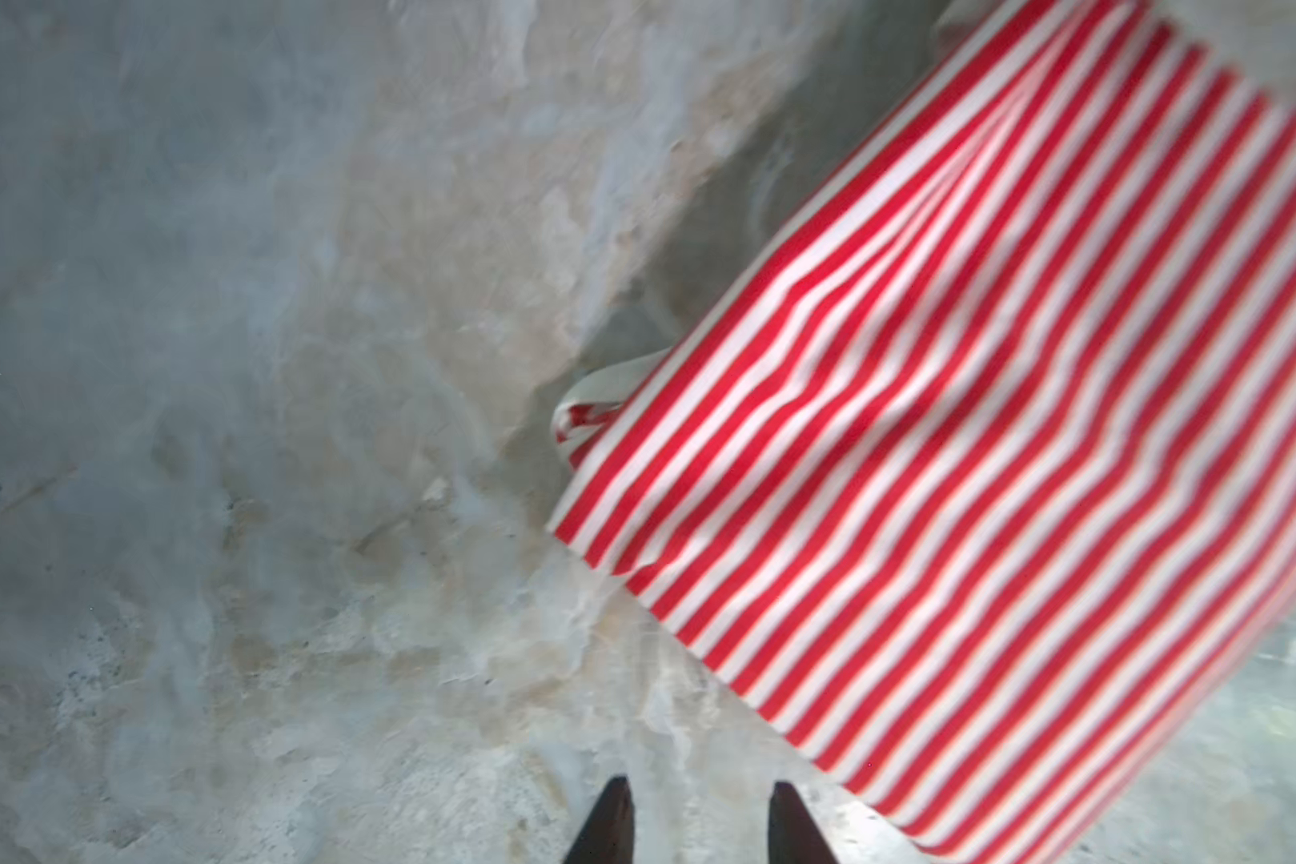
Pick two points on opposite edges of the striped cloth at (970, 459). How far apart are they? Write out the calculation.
True size: about 21.1 cm
Edge pixels: (751, 704), (1287, 106)
Size in pixels = sqrt((1287 - 751)^2 + (704 - 106)^2) = 803 px
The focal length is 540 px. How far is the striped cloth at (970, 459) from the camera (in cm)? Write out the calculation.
Depth = focal length * true size / size in pixels = 540 * 21.1 / 803 = 14.2 cm
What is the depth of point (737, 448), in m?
0.143
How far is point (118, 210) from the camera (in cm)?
15.9
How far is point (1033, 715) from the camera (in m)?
0.148
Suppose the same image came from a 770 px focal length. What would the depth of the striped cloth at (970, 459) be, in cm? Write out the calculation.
Depth = focal length * true size / size in pixels = 770 * 21.1 / 803 = 20.2 cm
